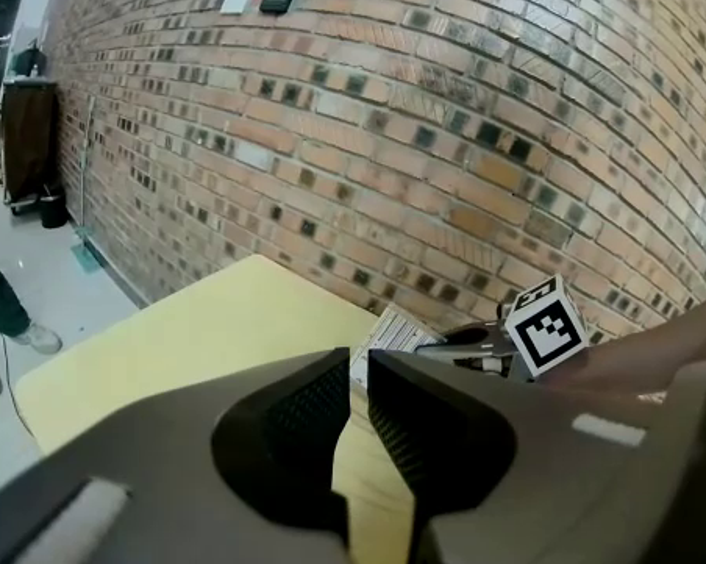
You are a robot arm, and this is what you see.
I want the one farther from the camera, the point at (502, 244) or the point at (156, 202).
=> the point at (156, 202)
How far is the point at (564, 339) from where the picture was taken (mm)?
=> 181mm
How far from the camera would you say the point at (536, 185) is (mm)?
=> 393mm
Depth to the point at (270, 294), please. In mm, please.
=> 538mm
